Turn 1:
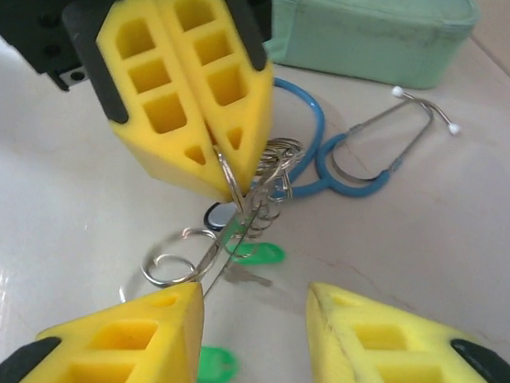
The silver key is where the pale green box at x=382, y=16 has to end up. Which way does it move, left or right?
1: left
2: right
1

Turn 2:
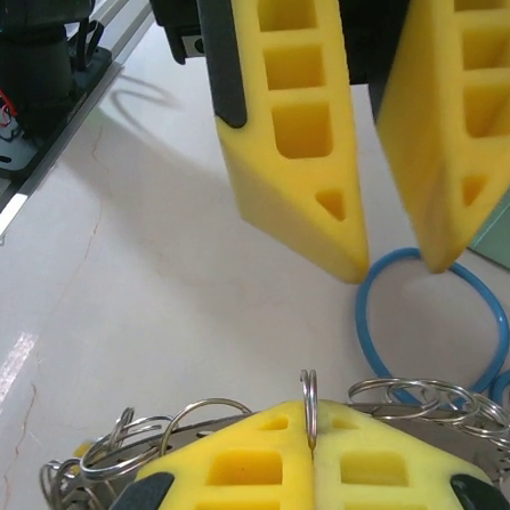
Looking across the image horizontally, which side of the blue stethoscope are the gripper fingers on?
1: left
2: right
1

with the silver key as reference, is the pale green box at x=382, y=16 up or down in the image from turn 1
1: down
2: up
2

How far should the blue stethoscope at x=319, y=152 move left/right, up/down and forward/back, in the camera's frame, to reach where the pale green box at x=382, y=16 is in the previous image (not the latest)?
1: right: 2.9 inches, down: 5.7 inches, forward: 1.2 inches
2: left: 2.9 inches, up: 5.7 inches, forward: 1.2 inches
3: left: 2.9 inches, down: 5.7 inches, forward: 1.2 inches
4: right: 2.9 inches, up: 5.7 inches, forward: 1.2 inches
4

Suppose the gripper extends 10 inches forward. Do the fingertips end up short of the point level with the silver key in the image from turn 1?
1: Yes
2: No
2

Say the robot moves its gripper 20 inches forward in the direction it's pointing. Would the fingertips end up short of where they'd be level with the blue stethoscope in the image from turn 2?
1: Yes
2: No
2

